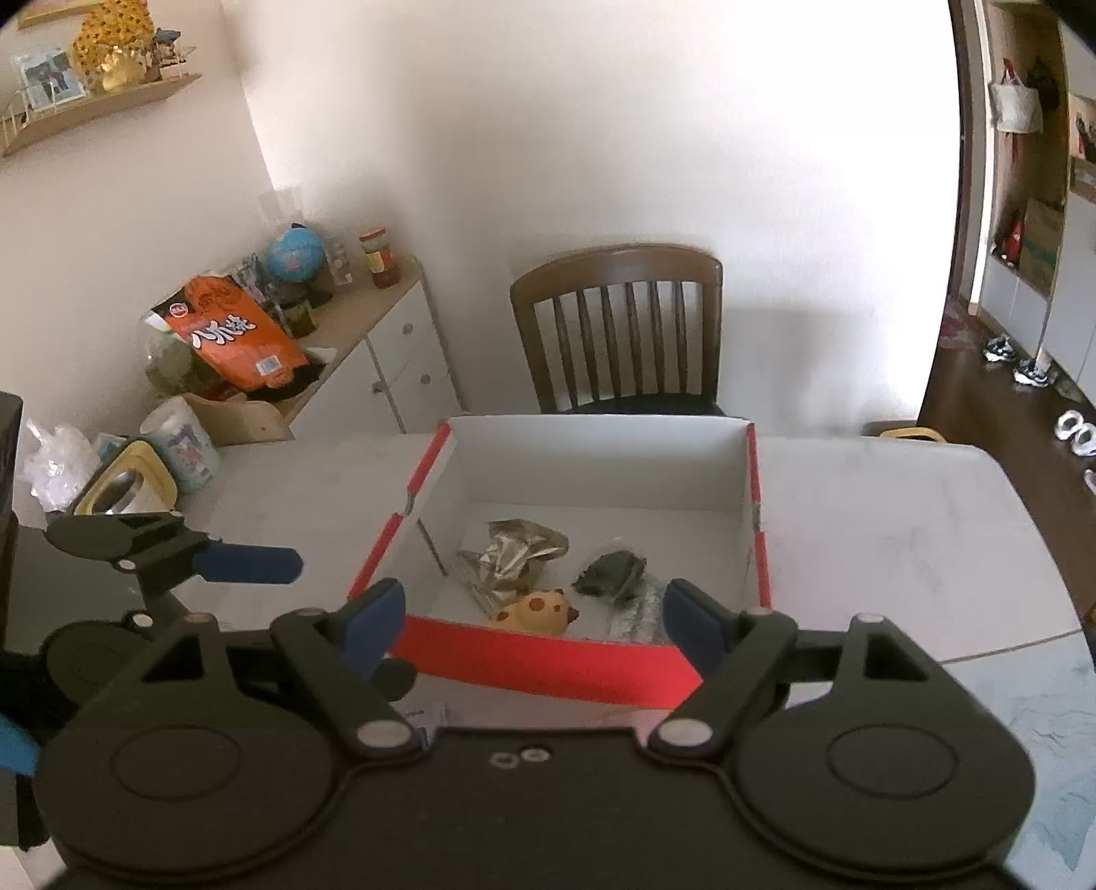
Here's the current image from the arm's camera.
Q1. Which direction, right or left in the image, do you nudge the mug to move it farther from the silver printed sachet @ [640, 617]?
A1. left

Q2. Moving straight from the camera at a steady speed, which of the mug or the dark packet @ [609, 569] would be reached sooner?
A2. the dark packet

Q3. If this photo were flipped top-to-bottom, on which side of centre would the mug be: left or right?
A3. left

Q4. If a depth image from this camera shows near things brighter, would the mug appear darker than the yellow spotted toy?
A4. yes

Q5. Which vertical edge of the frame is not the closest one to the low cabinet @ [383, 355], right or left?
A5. right

